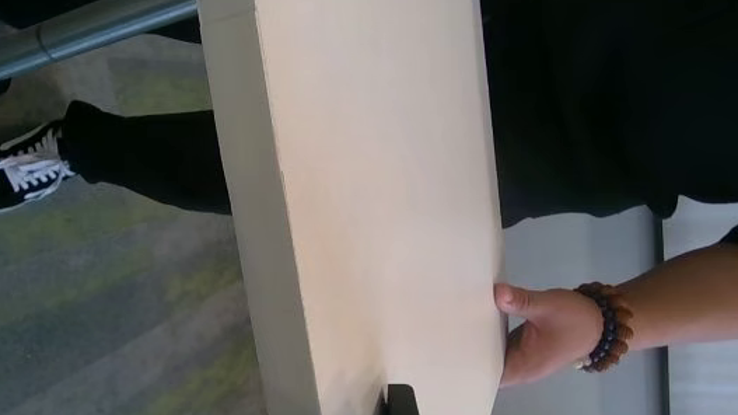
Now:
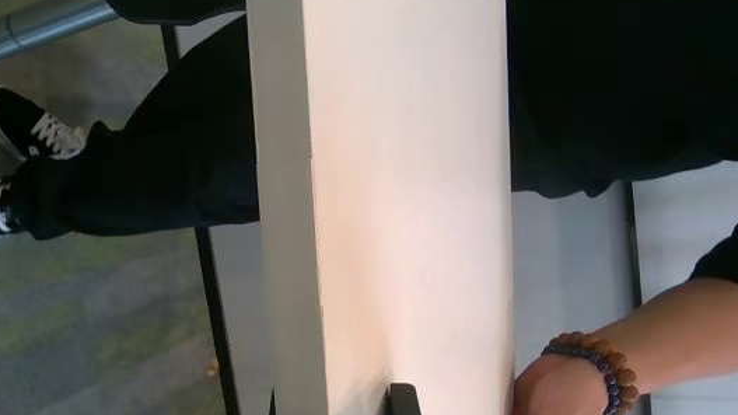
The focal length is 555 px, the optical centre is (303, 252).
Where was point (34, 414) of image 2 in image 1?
[120, 347]
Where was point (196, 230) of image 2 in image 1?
hidden
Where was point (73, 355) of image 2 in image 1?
[146, 296]
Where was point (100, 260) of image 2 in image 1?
[162, 209]
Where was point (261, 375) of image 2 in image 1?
hidden
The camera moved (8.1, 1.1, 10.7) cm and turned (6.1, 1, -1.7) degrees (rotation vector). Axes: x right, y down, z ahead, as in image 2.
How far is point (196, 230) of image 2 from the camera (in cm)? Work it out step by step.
Same point in image 1: hidden, so can't triangulate
Depth ≈ 144.7 cm
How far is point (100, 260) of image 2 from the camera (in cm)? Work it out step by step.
Same point in image 1: (162, 209)
Lens distortion: small
Without the rotation = (162, 209) rotated by (-6.1, -1, 1.7) degrees = (153, 264)
Parallax in x = 153 − 100 = 53 px
Pixels from centre = 153 − 303 = -150 px
Depth = (focal length × move right − pixels from centre × move ahead) ÷ parallax = (555 × 8.1 − (-150) × 10.7) ÷ 53 = (4495.5 − (-1605)) ÷ 53 = 6100.5 ÷ 53 = 115.1 cm
